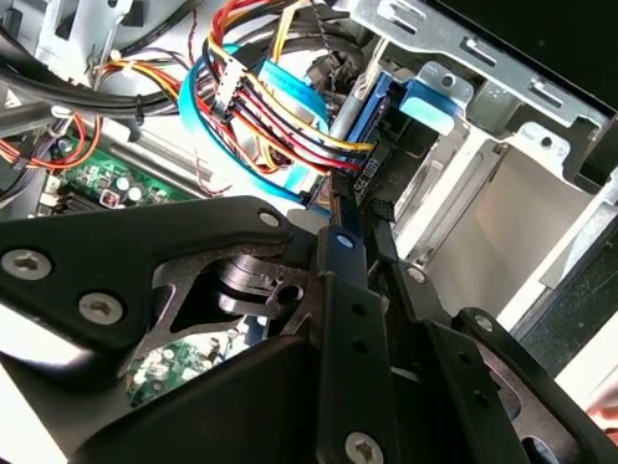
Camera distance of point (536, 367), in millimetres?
Maybe 109 millimetres.

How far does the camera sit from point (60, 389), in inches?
Close to 2.7 inches.

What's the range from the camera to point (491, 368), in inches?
Estimated at 4.3 inches.

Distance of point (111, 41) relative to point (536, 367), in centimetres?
About 24.6 centimetres, straight-line.

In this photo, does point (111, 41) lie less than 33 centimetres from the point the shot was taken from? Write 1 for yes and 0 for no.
1

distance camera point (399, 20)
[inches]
Approximately 5.3 inches.

